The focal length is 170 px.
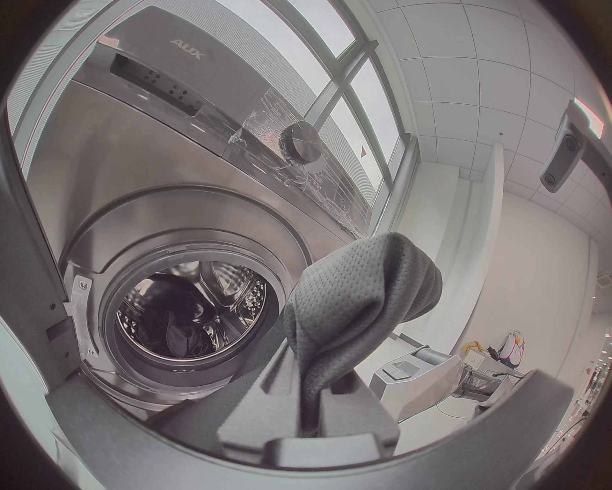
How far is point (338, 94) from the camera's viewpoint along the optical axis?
3.131 ft

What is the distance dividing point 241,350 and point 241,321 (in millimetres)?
175

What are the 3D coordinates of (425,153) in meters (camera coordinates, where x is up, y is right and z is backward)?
(1.522, 2.009, -2.169)

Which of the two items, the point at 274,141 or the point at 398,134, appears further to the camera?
the point at 398,134

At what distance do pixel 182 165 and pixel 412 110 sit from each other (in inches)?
106.06

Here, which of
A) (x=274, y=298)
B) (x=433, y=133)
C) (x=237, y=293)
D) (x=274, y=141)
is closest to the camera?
(x=274, y=141)

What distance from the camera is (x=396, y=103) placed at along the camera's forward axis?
161.5 cm

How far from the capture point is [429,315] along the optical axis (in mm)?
1896

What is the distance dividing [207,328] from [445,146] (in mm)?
3312

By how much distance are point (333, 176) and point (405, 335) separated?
106.25 inches

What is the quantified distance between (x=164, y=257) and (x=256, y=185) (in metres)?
0.14

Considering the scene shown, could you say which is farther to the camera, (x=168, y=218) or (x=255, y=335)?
(x=255, y=335)

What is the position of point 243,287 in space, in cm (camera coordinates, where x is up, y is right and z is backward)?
(-16.6, -23.6, -59.4)

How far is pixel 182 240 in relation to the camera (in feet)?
0.54

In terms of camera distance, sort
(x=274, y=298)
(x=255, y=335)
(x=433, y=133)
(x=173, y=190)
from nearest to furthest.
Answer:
(x=173, y=190)
(x=274, y=298)
(x=255, y=335)
(x=433, y=133)

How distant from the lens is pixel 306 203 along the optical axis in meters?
0.25

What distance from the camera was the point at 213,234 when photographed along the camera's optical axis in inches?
7.45

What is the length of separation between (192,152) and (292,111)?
14.3 centimetres

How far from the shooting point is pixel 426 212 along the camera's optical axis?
215.5cm

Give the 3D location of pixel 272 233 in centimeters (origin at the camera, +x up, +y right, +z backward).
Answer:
(1.7, -5.0, -24.7)

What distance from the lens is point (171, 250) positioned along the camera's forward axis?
15.5 cm

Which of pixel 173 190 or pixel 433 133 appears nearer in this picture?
pixel 173 190

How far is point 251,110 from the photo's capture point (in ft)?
0.49
